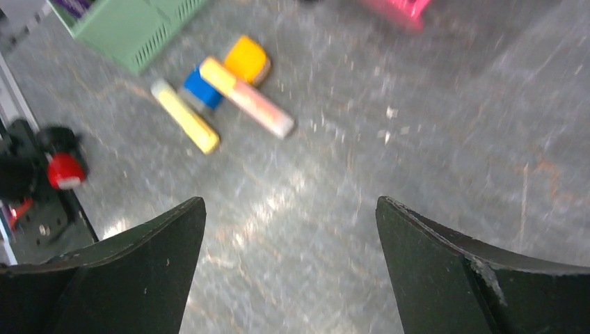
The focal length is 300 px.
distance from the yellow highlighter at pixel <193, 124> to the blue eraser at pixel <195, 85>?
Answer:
Looks like 4.5 cm.
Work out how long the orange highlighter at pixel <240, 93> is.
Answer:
11.9 cm or so.
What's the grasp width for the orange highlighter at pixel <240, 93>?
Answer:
My estimate is 2.5 cm.
